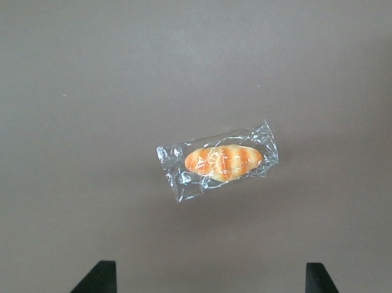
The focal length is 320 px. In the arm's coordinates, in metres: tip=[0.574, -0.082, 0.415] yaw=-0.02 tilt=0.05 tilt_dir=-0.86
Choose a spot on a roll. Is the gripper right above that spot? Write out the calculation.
Roll: pixel (221, 163)
Going straight down, the gripper lands at: (216, 130)
Gap right in the image ≈ 0.009 m
Gap up in the image ≈ -0.052 m
Image right, in the arm's axes = (cos(yaw), sin(yaw)) = (cos(-0.02), sin(-0.02)) = (1.000, -0.020)
Image up, in the arm's axes = (-sin(yaw), cos(yaw)) = (0.020, 1.000)
Move = gap right × image right + gap up × image up = 0.009 × (1.000, -0.020) + (-0.052) × (0.020, 1.000) = (0.008, -0.052) m
Goal = tip + move = (0.574, -0.082) + (0.008, -0.052) = (0.582, -0.134) m
Length of the move = √(0.008² + (-0.052)²) = 0.053 m
Lined up (within 0.02 m)? 0.053 ≥ 0.02, so no
